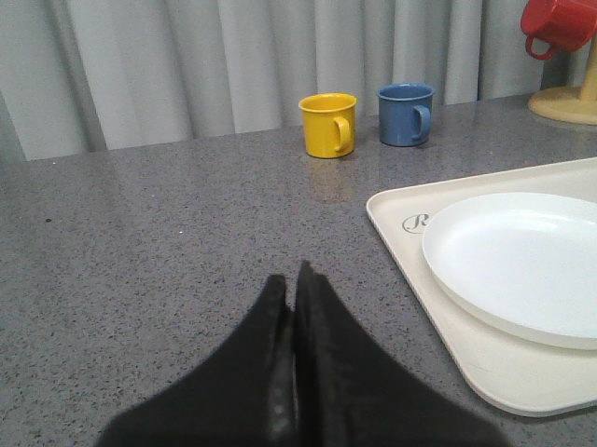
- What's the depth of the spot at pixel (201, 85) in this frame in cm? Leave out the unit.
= 70.1
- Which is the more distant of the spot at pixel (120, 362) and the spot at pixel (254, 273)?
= spot at pixel (254, 273)
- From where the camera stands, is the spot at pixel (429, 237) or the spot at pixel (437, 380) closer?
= spot at pixel (437, 380)
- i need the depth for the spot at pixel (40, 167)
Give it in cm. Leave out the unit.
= 67.1
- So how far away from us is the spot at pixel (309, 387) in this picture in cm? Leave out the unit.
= 8.6
